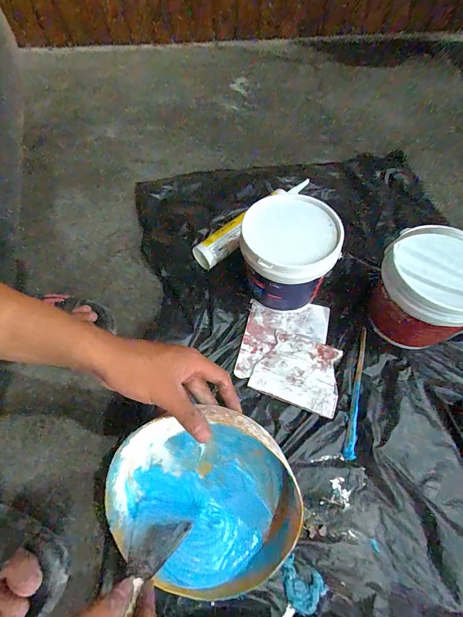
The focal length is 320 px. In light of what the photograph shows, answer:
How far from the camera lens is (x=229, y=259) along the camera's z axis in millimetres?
577

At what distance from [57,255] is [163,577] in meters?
0.550

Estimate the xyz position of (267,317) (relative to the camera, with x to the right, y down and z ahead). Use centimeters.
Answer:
(5.9, 1.6, 53.4)

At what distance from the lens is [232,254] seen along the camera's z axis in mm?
576

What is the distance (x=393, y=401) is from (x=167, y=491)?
0.322 meters

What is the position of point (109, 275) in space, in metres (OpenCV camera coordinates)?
(-0.229, -0.062, 0.604)

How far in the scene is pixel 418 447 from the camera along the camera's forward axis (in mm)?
422

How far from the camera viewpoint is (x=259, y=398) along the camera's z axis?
18.36 inches

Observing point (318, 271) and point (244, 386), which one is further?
point (244, 386)

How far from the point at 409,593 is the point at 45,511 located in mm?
437

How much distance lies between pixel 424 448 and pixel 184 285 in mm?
438

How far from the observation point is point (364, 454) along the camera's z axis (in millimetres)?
419

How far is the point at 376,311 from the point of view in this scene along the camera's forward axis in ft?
1.658

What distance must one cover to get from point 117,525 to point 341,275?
0.474m

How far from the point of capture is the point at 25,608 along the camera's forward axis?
34.1 cm

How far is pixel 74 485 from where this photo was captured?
0.425 meters

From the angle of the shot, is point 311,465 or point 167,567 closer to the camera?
point 167,567

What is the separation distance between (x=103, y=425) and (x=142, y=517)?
0.144 metres

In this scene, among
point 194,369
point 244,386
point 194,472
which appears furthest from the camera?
point 244,386

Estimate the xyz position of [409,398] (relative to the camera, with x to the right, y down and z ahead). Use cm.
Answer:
(24.9, 12.6, 45.1)

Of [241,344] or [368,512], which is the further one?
[241,344]

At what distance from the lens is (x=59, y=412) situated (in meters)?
0.476

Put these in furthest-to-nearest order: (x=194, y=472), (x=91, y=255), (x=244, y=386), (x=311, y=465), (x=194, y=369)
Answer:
1. (x=91, y=255)
2. (x=244, y=386)
3. (x=311, y=465)
4. (x=194, y=472)
5. (x=194, y=369)
